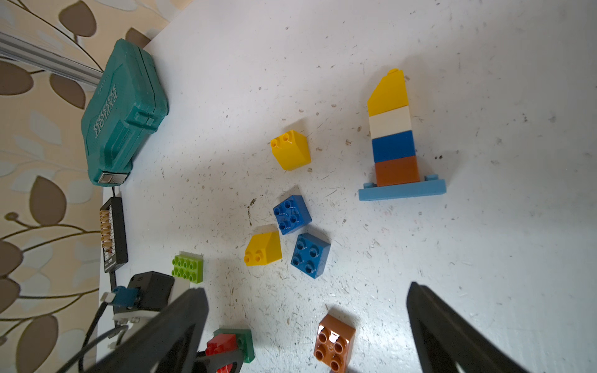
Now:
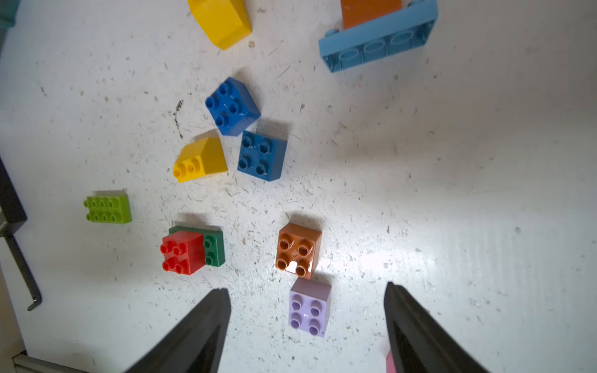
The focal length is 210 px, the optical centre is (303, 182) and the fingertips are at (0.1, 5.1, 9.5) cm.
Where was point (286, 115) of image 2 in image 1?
[332, 225]
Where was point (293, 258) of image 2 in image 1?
[329, 351]
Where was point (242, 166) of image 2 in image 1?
[295, 262]
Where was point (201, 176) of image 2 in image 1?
[263, 264]
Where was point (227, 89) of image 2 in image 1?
[290, 204]
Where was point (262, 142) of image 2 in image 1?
[312, 248]
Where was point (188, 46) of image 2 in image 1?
[265, 163]
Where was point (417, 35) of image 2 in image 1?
[434, 192]
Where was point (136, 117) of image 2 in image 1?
[220, 204]
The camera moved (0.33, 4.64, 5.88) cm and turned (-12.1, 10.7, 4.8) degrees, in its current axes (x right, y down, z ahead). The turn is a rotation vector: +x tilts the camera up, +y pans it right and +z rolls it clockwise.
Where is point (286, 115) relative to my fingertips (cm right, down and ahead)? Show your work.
Match in image 1: (332, 225)
Lens distortion: small, but non-square pixels can throw off triangulation
Depth by eye ≈ 17.8 cm
Right of the camera ≈ -1.4 cm
Down from the camera ≈ -5.3 cm
From the fingertips = (right, down, depth) − fingertips = (-1.4, -5.3, 17.8) − (0.1, 5.1, 9.5) = (-1.5, -10.4, 8.3) cm
Between the fingers? no
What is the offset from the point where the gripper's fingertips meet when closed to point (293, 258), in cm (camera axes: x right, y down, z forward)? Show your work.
Match in image 1: (329, 351)
Lens distortion: small, but non-square pixels can throw off triangulation
Depth by eye ≈ 17.1 cm
Right of the camera ≈ -0.8 cm
Down from the camera ≈ 5.8 cm
From the fingertips = (right, down, depth) − fingertips = (-0.8, 5.8, 17.1) − (0.1, 5.1, 9.5) = (-0.9, 0.7, 7.6) cm
Between the fingers? no
